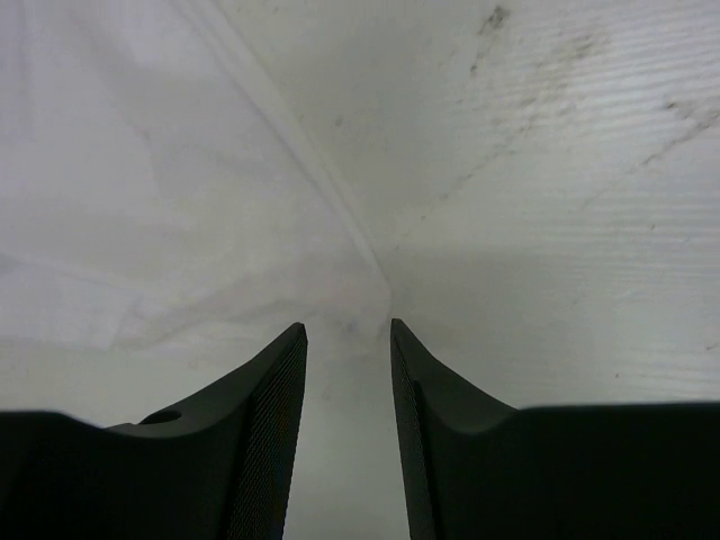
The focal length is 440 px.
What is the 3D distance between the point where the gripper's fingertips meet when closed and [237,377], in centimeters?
5.7

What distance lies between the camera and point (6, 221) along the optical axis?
0.258m

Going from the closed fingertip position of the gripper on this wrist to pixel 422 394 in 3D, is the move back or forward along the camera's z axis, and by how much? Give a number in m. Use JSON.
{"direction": "back", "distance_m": 0.063}

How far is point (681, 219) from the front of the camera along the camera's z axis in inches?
6.04

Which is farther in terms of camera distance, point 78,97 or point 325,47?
point 78,97

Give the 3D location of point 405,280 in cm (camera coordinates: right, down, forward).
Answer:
(1.9, 0.3, 18.9)

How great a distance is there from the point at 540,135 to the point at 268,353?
0.125 metres

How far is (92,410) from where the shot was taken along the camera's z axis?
263 millimetres

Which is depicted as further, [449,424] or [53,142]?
[53,142]

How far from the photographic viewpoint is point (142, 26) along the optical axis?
208 millimetres

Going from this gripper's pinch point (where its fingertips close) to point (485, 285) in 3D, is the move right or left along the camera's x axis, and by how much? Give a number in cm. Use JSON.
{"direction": "right", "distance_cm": 5.5}

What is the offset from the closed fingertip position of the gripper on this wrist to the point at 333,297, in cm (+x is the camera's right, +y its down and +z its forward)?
(-0.8, -0.9, 5.1)

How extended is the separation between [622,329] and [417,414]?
0.394 ft

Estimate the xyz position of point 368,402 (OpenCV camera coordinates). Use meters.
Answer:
(0.003, 0.059, 0.204)

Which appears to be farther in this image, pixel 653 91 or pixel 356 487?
pixel 356 487

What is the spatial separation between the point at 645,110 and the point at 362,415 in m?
0.166

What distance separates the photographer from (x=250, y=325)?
21.7 centimetres

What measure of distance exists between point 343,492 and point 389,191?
14.6cm

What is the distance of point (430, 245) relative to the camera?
183 millimetres

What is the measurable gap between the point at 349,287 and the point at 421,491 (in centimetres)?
12.3

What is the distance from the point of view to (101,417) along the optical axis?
0.859 ft

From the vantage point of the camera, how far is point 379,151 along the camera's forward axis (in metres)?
0.183

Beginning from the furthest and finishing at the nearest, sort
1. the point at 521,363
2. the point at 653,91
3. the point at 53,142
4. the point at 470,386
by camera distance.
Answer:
the point at 53,142 > the point at 521,363 > the point at 653,91 > the point at 470,386

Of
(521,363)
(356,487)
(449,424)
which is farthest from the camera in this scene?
(356,487)

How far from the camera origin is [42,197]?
0.246 meters

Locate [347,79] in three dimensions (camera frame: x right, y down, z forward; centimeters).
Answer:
(-0.6, -8.0, 18.2)
